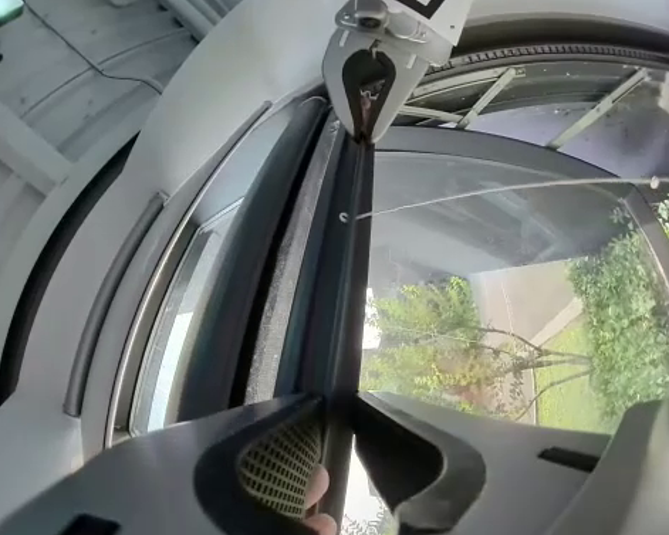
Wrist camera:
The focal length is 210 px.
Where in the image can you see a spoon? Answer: not in view
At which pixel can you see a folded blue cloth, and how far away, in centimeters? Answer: not found
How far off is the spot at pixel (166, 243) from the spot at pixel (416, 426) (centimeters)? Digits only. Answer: 26.0
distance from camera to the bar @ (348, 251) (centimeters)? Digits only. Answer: 14.4
